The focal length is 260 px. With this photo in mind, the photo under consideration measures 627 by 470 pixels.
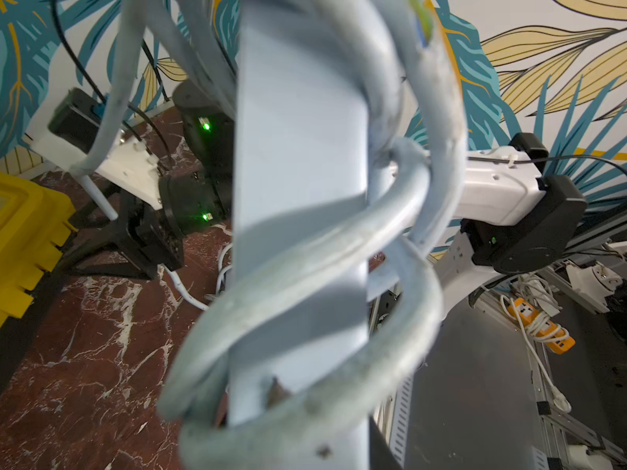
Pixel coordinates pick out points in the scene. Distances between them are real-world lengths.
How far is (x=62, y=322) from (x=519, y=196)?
606 millimetres

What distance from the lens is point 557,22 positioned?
0.47 m

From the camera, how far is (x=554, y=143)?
0.58 m

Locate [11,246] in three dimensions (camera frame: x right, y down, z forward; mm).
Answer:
(-310, 11, 249)

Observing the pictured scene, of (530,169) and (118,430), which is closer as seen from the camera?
(530,169)

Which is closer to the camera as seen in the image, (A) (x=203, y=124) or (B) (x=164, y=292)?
(A) (x=203, y=124)

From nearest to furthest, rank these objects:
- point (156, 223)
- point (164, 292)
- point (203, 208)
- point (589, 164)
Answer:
1. point (156, 223)
2. point (203, 208)
3. point (164, 292)
4. point (589, 164)

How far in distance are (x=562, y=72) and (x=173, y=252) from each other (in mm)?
700

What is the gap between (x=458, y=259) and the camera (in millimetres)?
386

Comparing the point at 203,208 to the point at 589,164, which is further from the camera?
the point at 589,164

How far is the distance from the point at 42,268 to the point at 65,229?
0.161 ft

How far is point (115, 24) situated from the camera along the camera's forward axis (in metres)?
0.48

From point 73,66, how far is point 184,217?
46.5 centimetres

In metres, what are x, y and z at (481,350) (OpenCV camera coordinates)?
(0.454, 0.295, 0.752)

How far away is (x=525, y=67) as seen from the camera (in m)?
0.52

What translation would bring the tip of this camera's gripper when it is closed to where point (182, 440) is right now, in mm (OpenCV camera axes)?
(-18, -15, -48)

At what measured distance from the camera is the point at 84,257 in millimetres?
216

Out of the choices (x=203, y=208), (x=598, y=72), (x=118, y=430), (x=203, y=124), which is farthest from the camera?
(x=598, y=72)

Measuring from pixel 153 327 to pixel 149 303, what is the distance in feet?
0.13

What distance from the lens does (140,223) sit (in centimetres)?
22.1

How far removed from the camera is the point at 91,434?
12.97 inches

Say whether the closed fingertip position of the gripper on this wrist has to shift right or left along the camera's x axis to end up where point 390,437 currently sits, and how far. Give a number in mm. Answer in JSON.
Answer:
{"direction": "right", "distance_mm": 152}

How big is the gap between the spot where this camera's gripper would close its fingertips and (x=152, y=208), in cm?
20.6

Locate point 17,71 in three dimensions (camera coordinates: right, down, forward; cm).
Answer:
(-46.3, -24.0, 37.9)

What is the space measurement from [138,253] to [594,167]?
82.8 cm

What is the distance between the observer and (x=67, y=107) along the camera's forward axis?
16.5 cm

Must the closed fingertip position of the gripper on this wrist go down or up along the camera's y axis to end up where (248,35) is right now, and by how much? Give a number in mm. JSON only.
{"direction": "up", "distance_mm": 86}
